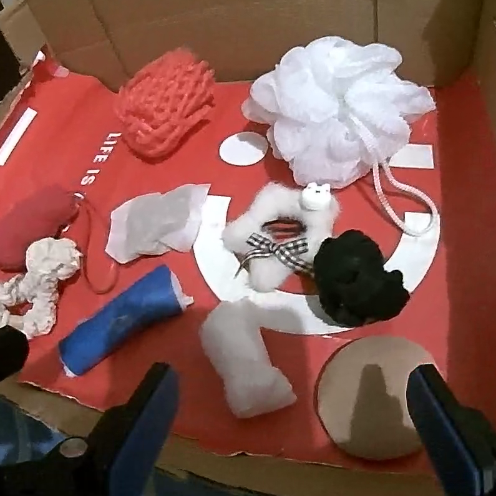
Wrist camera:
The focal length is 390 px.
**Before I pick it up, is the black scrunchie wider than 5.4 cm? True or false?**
false

